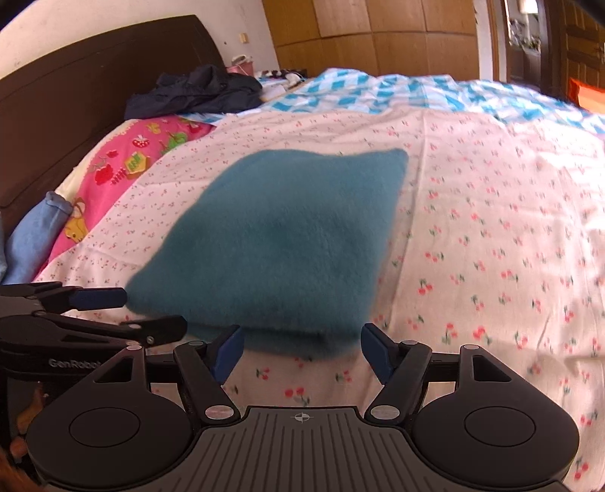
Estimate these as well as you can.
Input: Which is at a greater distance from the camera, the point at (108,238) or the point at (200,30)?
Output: the point at (200,30)
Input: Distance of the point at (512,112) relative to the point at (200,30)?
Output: 148.9 centimeters
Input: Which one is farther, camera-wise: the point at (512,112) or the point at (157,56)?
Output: the point at (157,56)
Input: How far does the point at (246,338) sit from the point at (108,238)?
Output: 39.1 centimeters
